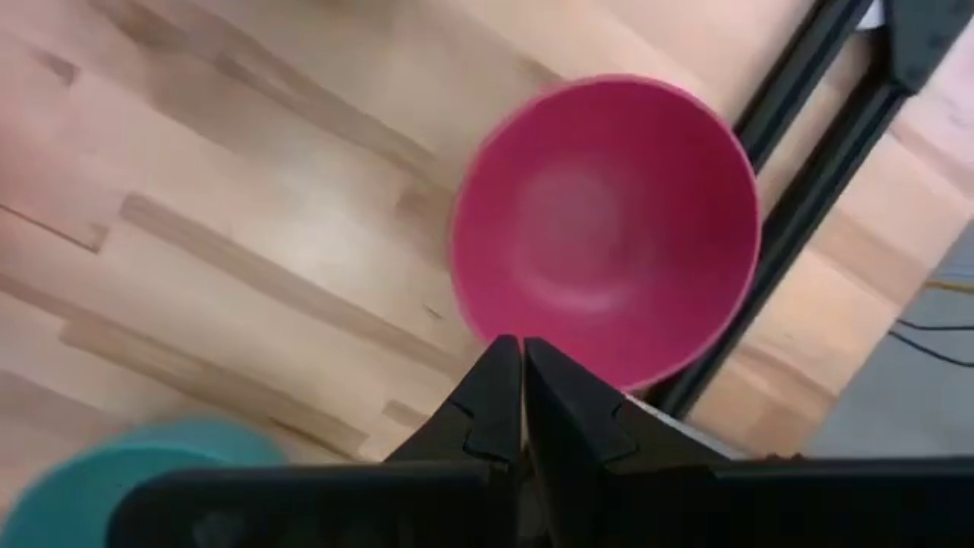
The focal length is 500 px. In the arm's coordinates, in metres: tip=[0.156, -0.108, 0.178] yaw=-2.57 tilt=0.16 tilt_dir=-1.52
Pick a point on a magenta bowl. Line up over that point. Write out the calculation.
Magenta bowl: at (606, 229)
Spot straight below the gripper: (480, 243)
Gap right in the picture ≈ 0.078 m
Gap up in the picture ≈ 0.002 m
Picture right, in the arm's axes = (cos(yaw), sin(yaw)) = (cos(-2.57), sin(-2.57)) = (-0.841, -0.541)
Picture up, in the arm's axes = (-sin(yaw), cos(yaw)) = (0.541, -0.841)
Move = gap right * picture right + gap up * picture up = 0.078 * (-0.841, -0.541) + 0.002 * (0.541, -0.841) = (-0.065, -0.044) m
Goal = tip + move = (0.156, -0.108) + (-0.065, -0.044) = (0.091, -0.152) m
Distance to move = sqrt((-0.065)^2 + (-0.044)^2) = 0.078 m
Lined up before moving (within 0.02 m)? 0.078 >= 0.02, so no
